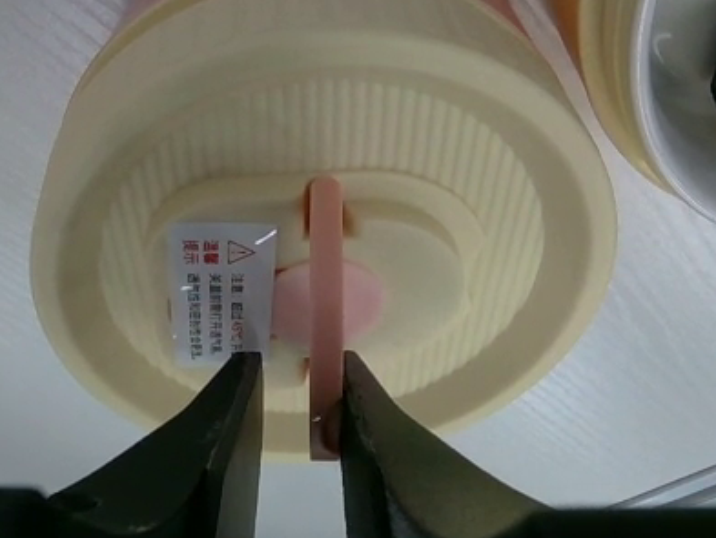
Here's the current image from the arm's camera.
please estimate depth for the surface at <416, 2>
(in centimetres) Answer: 11.9
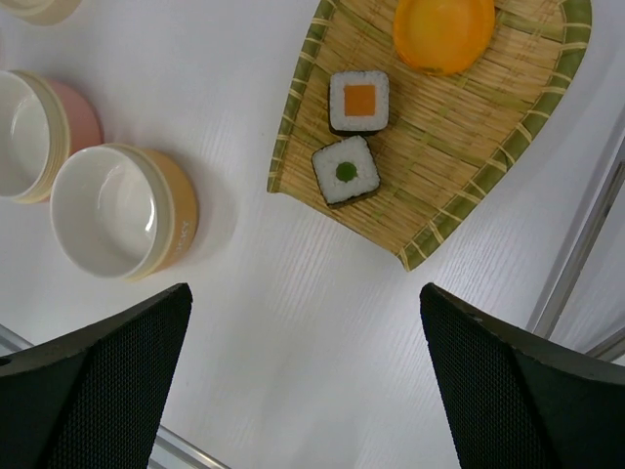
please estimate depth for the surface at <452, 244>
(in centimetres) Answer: 29.1
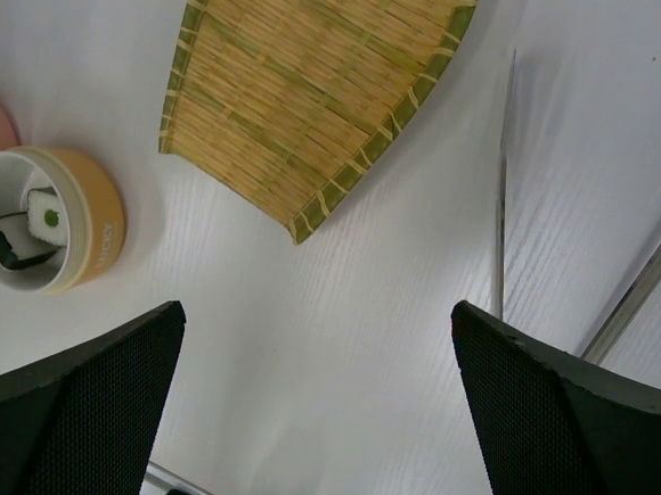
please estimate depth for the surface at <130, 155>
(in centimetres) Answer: 35.6
